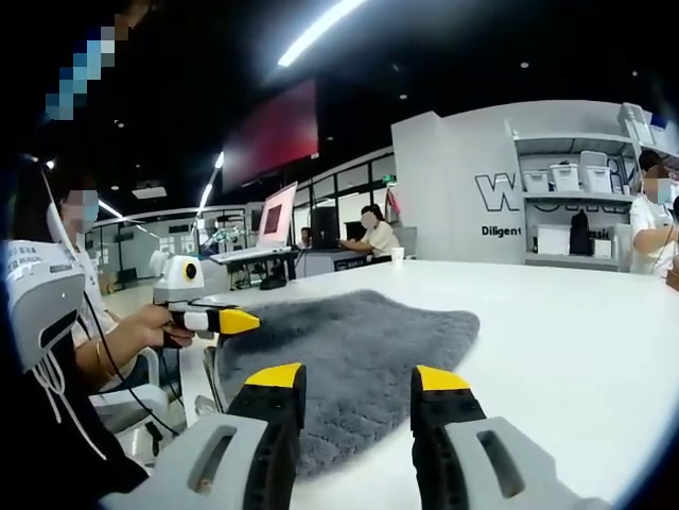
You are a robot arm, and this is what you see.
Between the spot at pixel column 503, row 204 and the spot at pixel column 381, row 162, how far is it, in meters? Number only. 2.442
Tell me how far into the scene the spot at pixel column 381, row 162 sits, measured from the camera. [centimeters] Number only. 386.5
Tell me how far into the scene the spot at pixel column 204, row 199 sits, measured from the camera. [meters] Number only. 4.808
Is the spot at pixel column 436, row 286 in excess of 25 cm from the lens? Yep.
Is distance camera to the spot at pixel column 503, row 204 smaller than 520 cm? Yep.
